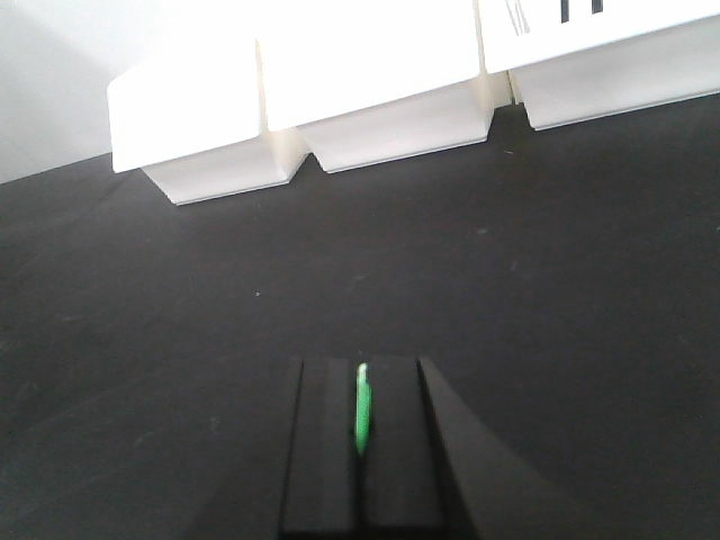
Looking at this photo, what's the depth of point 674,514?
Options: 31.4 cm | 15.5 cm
15.5 cm
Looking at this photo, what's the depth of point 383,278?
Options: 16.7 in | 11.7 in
11.7 in
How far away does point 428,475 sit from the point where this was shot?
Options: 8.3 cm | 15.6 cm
8.3 cm
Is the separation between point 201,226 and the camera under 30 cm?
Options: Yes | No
No
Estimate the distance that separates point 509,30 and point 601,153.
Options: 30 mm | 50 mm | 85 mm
85 mm
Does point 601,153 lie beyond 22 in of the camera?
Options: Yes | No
No
